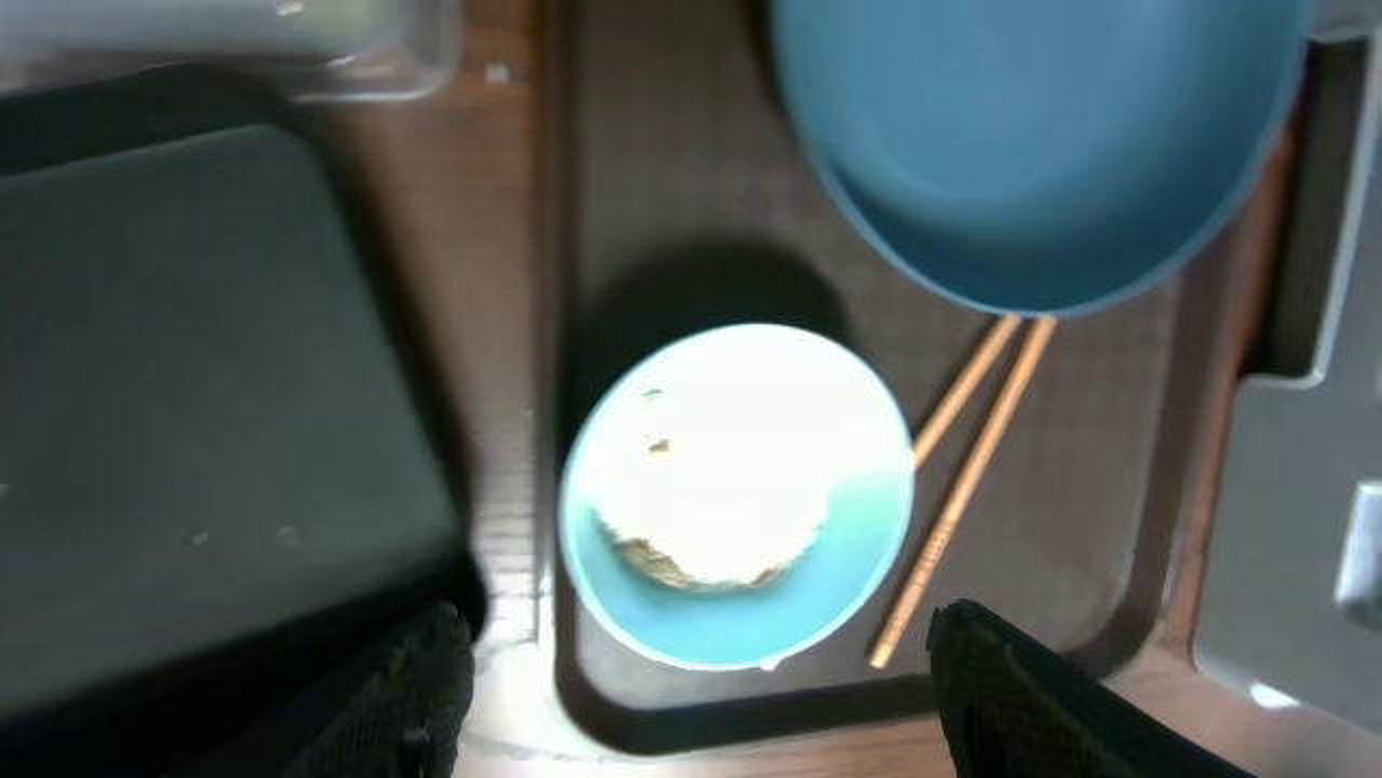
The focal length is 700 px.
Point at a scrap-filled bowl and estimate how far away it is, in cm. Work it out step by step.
Location: (737, 474)
Endpoints: (560, 497), (910, 497)
Size in the image = 910 - 560 = 350 px
Real size ≈ 12.1 cm
Depth = focal length × real size / size in the image = 700 × 12.1 / 350 = 24.2 cm
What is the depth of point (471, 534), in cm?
25.8
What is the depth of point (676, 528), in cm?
26.1
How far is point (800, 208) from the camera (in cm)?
26.2
